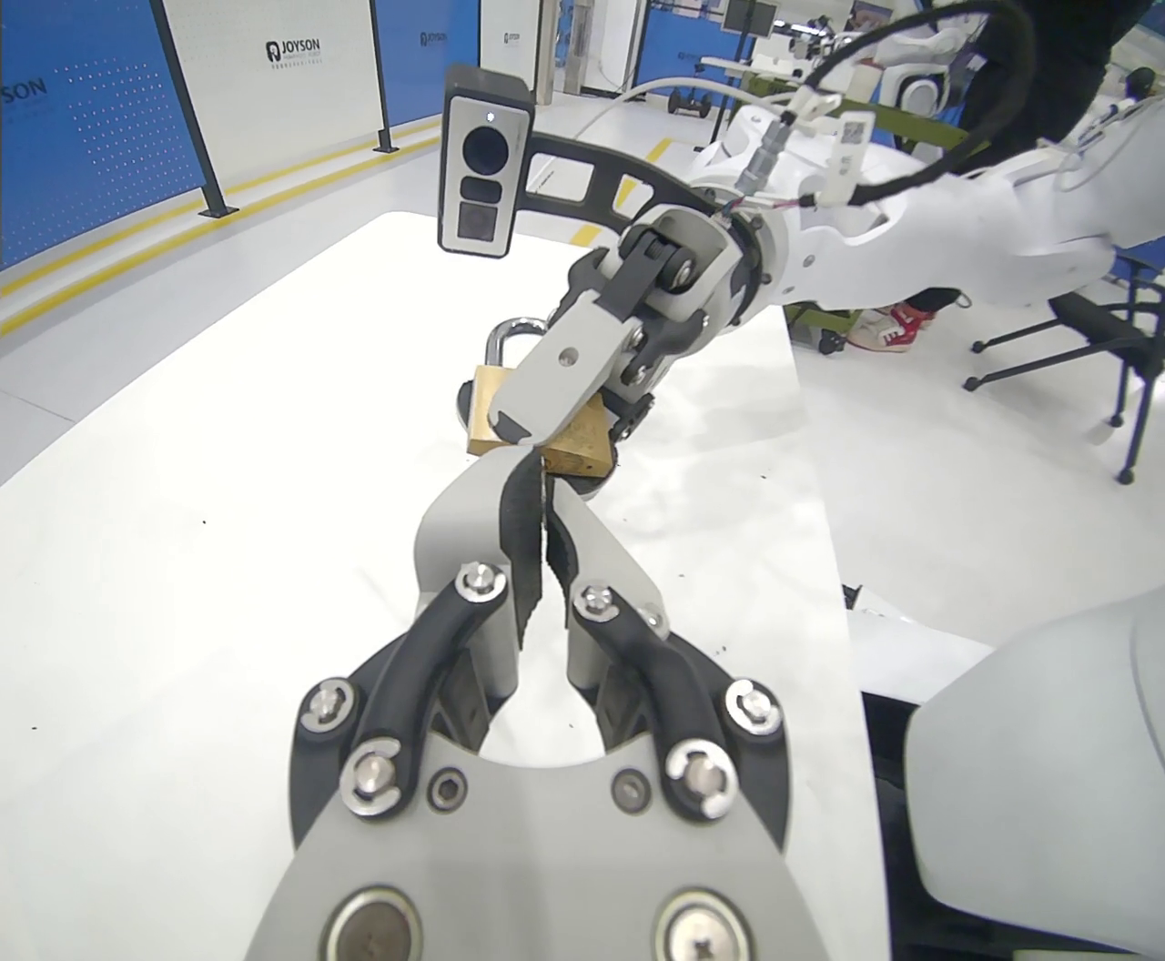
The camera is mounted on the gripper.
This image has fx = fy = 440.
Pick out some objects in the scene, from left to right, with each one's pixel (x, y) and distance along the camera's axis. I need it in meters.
- white partition panel: [273, 85]; 1.988 m
- blue partition panel: [418, 40]; 2.733 m
- white partition panel: [509, 28]; 3.513 m
- white partition panel: [617, 25]; 4.032 m
- blue partition panel: [673, 44]; 4.069 m
- red sneaker: [895, 328]; 1.778 m

